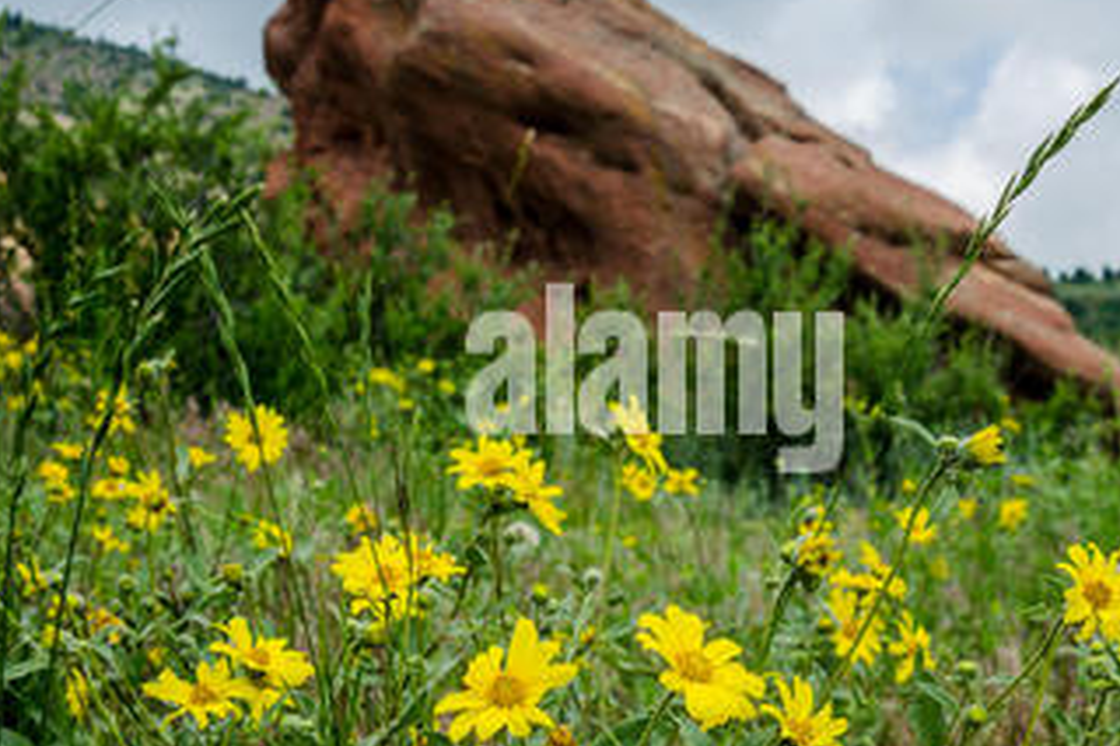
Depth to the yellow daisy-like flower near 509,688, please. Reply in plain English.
The estimated depth of the yellow daisy-like flower near 509,688 from the camera is 40.9 cm.
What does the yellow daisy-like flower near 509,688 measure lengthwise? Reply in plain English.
At its longest, the yellow daisy-like flower near 509,688 measures roughly 4.8 cm.
